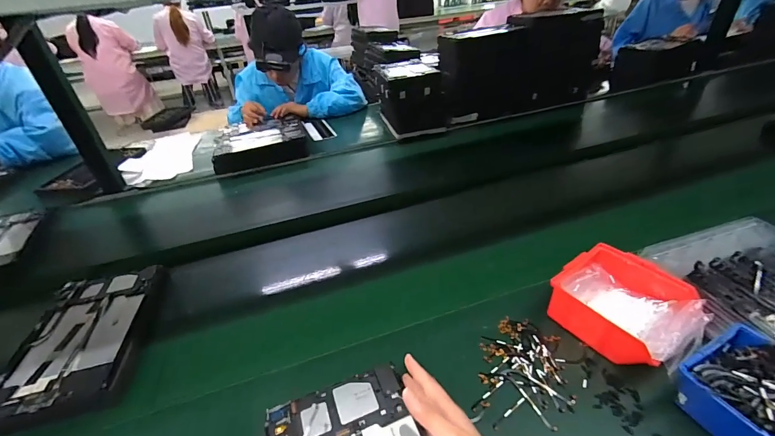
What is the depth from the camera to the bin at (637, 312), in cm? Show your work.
Opposite edges: (569, 262), (701, 336)
True span parallel to the image plane: about 19.7 cm
Apparent span = sqrt((701 - 569)^2 + (336 - 262)^2) = 151 px
Focal length: about 350 px
Distance from the camera = focal length * true span / apparent span = 350 * 19.7 / 151 = 45.7 cm
